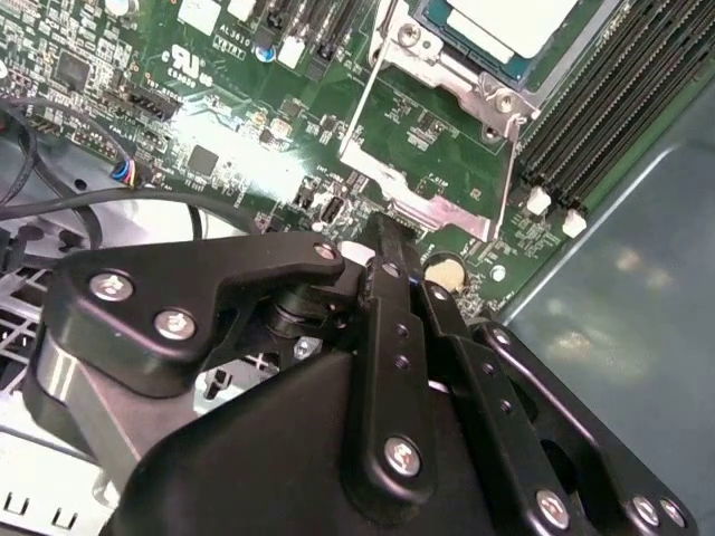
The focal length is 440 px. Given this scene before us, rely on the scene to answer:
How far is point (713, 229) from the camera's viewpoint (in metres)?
0.151

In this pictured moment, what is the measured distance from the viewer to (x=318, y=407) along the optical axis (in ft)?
0.239

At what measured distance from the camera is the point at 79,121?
0.185m

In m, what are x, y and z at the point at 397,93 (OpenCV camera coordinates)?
(0.017, -0.071, 0.180)

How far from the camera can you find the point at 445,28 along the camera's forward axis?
16.4 centimetres

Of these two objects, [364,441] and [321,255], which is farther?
[321,255]

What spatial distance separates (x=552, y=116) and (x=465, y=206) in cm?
5.1

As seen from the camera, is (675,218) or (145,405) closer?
(145,405)

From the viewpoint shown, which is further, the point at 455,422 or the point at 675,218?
the point at 675,218

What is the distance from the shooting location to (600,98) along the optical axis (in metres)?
0.179

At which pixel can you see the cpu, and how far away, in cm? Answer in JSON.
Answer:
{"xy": [505, 22], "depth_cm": 16.1}

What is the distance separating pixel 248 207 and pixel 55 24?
0.327ft

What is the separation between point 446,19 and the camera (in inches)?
6.39

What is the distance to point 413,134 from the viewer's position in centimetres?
18.9

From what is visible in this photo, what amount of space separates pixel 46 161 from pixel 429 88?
0.589 ft

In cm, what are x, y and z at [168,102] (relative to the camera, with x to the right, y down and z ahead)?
(-7.8, -6.8, 18.2)

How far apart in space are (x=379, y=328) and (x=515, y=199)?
12.2cm

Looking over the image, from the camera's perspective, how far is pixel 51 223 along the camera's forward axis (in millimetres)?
225
